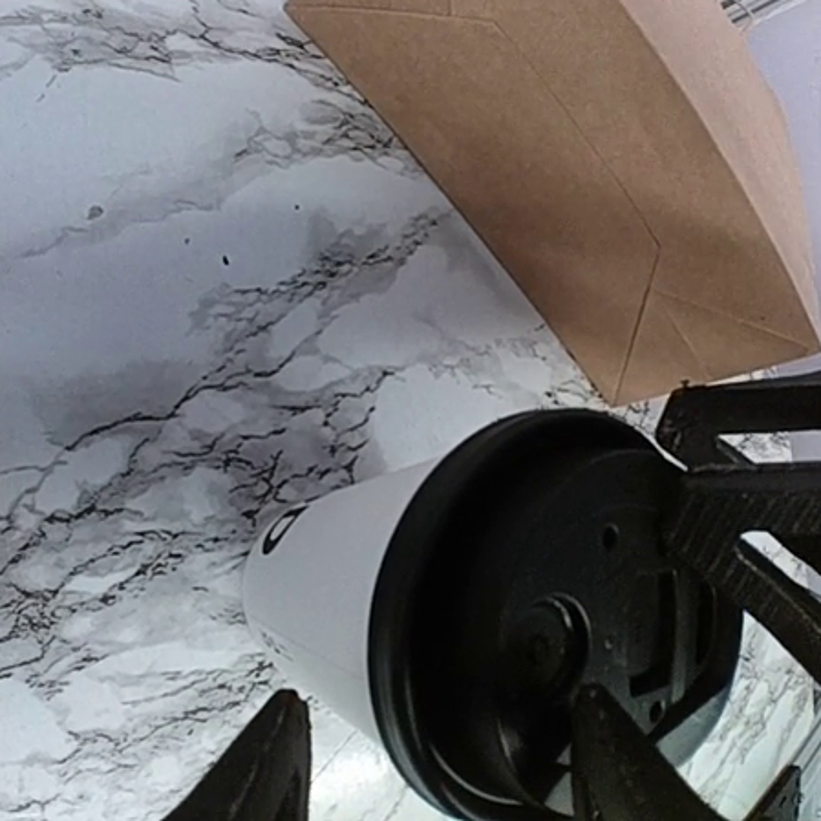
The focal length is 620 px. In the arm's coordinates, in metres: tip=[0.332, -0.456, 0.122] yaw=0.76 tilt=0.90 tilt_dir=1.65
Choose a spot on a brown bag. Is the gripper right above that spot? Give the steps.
Brown bag: at (571, 85)
Where the gripper would land: (439, 715)
Error right in the picture ≈ 0.089 m
Error up in the picture ≈ 0.190 m
Picture right, in the arm's axes = (cos(yaw), sin(yaw)) = (cos(0.76), sin(0.76)) = (0.725, 0.689)
Picture up, in the arm's axes = (-sin(yaw), cos(yaw)) = (-0.689, 0.725)
Move = error right × picture right + error up × picture up = 0.089 × (0.725, 0.689) + 0.190 × (-0.689, 0.725) = (-0.066, 0.199) m
New position = tip + move = (0.332, -0.456) + (-0.066, 0.199) = (0.266, -0.257) m
Distance to move = √((-0.066)² + 0.199²) = 0.210 m
Lined up (within 0.02 m)? 0.210 ≥ 0.02, so no
